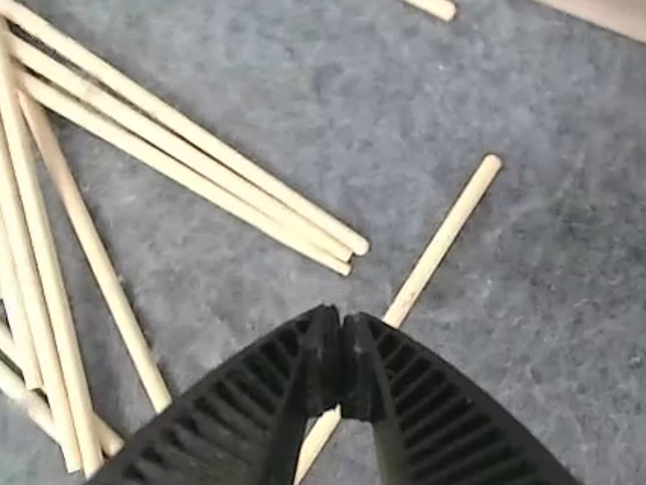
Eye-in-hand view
* **farther from viewpoint point (410, 478) vs point (166, 269):** Point (166, 269).
* **depth to point (639, 182):** 8.3 inches.
* **depth margin point (595, 84) over point (340, 388):** 3.3 inches.
* **point (639, 182) → point (367, 223) length:** 3.5 inches.
* **Distance (point (340, 388), point (595, 84)):** 5.6 inches.
* **true distance point (410, 478) to point (166, 269):** 5.7 inches.
